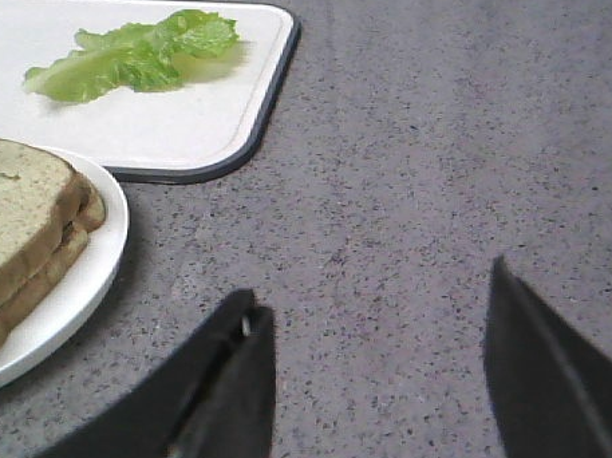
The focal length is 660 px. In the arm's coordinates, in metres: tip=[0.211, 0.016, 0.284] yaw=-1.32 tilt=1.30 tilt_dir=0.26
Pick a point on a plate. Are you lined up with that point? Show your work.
Plate: at (74, 300)
Spot straight below the gripper: below the picture
Offset right in the picture ≈ -0.155 m
Offset up in the picture ≈ 0.150 m
Picture right, in the arm's axes = (cos(yaw), sin(yaw)) = (cos(-1.32), sin(-1.32)) = (0.248, -0.969)
Picture up, in the arm's axes = (-sin(yaw), cos(yaw)) = (0.969, 0.248)
Move = offset right × picture right + offset up × picture up = -0.155 × (0.248, -0.969) + 0.150 × (0.969, 0.248) = (0.107, 0.187) m
Goal = tip + move = (0.211, 0.016) + (0.107, 0.187) = (0.318, 0.203) m
Distance to move = √(0.107² + 0.187²) = 0.215 m
Lined up (within 0.02 m)? 0.215 ≥ 0.02, so no
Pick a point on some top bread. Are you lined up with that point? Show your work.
Top bread: at (20, 213)
Spot straight below the gripper: below the picture
Offset right in the picture ≈ -0.182 m
Offset up in the picture ≈ 0.179 m
Picture right, in the arm's axes = (cos(yaw), sin(yaw)) = (cos(-1.32), sin(-1.32)) = (0.248, -0.969)
Picture up, in the arm's axes = (-sin(yaw), cos(yaw)) = (0.969, 0.248)
Move = offset right × picture right + offset up × picture up = -0.182 × (0.248, -0.969) + 0.179 × (0.969, 0.248) = (0.128, 0.221) m
Goal = tip + move = (0.211, 0.016) + (0.128, 0.221) = (0.339, 0.237) m
Distance to move = √(0.128² + 0.221²) = 0.255 m
Lined up (within 0.02 m)? 0.255 ≥ 0.02, so no
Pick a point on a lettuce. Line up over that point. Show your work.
Lettuce: at (139, 56)
Spot straight below the gripper: below the picture
Offset right in the picture ≈ -0.177 m
Offset up in the picture ≈ 0.368 m
Picture right, in the arm's axes = (cos(yaw), sin(yaw)) = (cos(-1.32), sin(-1.32)) = (0.248, -0.969)
Picture up, in the arm's axes = (-sin(yaw), cos(yaw)) = (0.969, 0.248)
Move = offset right × picture right + offset up × picture up = -0.177 × (0.248, -0.969) + 0.368 × (0.969, 0.248) = (0.313, 0.263) m
Goal = tip + move = (0.211, 0.016) + (0.313, 0.263) = (0.524, 0.279) m
Distance to move = √(0.313² + 0.263²) = 0.409 m
Already lined up (within 0.02 m)? 0.409 ≥ 0.02, so no
